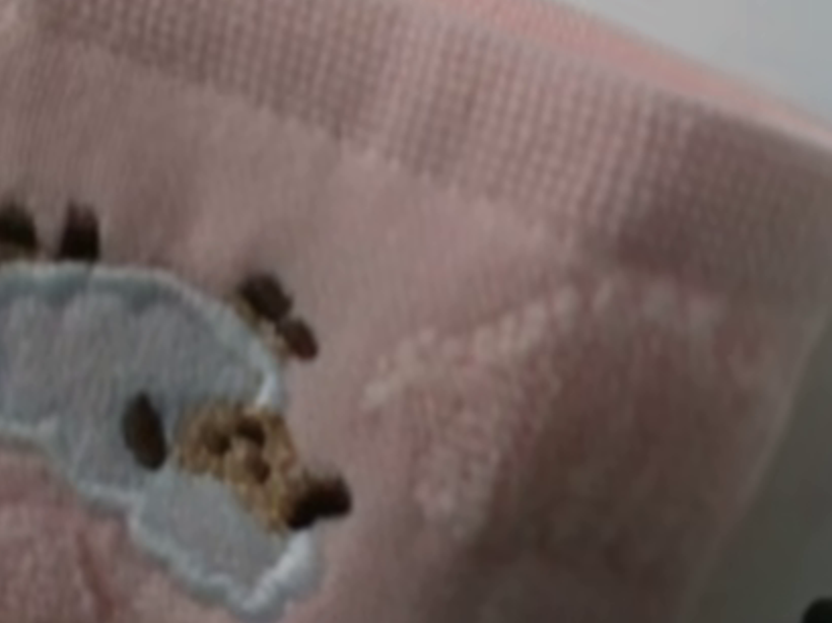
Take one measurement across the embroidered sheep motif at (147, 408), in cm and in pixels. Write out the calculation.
Physical span ≈ 2.8 cm
Edges: (81, 494), (250, 278)
Span in pixels = √((250 − 81)² + (494 − 278)²) = 274 px
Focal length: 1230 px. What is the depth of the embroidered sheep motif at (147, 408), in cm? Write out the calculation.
Depth = focal length × physical span ÷ span in pixels = 1230 × 2.8 ÷ 274 = 12.6 cm
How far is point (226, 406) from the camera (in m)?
0.122
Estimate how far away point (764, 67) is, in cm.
13.2
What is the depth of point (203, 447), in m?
0.124
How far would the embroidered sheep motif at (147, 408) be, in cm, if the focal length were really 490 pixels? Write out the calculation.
Depth = focal length × physical span ÷ span in pixels = 490 × 2.8 ÷ 274 = 5.0 cm
